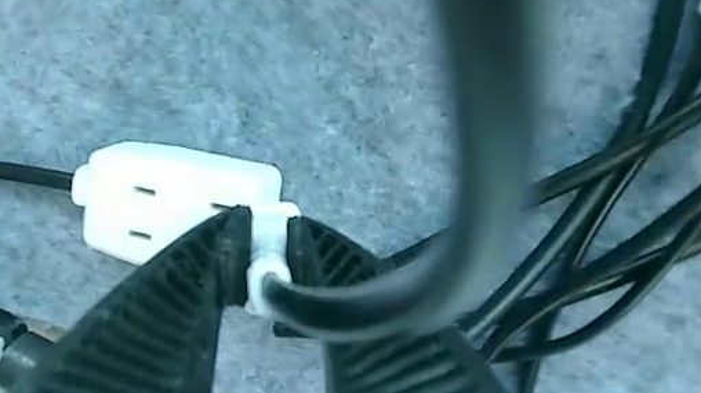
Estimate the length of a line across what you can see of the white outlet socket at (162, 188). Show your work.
Real size: about 4.4 cm
Endpoints: (82, 222), (234, 158)
Apparent size = sqrt((234 - 82)^2 + (222 - 158)^2) = 165 px
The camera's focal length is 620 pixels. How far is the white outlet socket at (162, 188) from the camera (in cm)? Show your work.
Distance = focal length * real size / apparent size = 620 * 4.4 / 165 = 16.5 cm
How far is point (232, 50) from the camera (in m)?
0.167
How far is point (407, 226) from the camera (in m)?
0.164
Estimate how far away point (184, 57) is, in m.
0.170
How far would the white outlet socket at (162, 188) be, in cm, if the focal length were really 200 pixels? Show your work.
Distance = focal length * real size / apparent size = 200 * 4.4 / 165 = 5.3 cm
